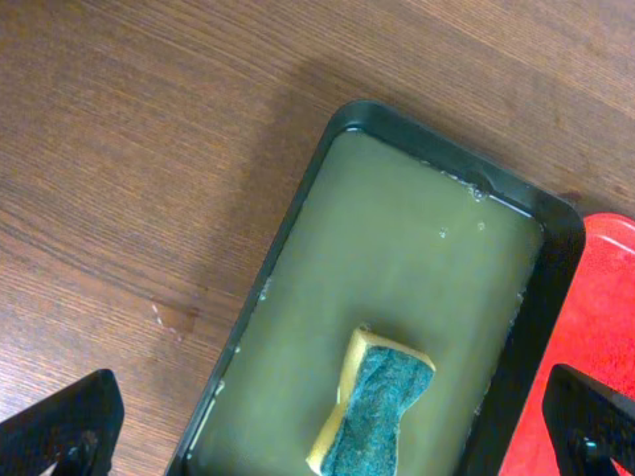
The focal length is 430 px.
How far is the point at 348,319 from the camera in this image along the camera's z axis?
0.297 meters

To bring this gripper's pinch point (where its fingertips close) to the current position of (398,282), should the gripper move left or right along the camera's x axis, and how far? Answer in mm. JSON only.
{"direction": "right", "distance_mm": 54}

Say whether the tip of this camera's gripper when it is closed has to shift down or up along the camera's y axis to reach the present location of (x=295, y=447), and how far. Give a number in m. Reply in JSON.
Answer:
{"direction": "down", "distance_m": 0.107}

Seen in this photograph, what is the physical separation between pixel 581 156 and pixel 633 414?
0.319 meters

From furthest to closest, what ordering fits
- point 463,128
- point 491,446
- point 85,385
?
point 463,128
point 491,446
point 85,385

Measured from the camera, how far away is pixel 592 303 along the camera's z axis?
12.59 inches

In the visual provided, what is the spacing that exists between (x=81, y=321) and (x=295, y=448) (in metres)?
0.162

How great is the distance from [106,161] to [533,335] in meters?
0.308

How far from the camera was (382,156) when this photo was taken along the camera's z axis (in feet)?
1.000

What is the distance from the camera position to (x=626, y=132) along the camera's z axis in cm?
33.6

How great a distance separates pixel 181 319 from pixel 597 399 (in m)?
0.255

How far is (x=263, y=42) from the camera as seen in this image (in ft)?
0.997

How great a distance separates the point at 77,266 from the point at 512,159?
316 millimetres

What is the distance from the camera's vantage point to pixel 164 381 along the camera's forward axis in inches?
11.16

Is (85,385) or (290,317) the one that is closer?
(85,385)

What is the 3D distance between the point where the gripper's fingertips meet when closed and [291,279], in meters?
0.199

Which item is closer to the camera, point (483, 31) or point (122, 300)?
point (122, 300)

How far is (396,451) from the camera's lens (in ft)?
0.886

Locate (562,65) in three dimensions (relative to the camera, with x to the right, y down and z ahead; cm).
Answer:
(19.6, -13.8, 33.2)

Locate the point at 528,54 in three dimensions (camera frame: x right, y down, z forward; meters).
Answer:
(0.166, -0.144, 0.329)

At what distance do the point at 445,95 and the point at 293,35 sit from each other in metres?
0.120

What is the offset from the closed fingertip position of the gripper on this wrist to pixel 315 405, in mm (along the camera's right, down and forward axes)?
(-5, 79, 196)

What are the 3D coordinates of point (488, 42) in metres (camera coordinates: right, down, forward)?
(0.133, -0.151, 0.325)

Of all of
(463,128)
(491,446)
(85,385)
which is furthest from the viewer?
(463,128)

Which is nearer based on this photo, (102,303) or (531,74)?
(102,303)

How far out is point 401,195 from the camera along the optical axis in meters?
0.305

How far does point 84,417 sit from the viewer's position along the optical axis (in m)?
0.083
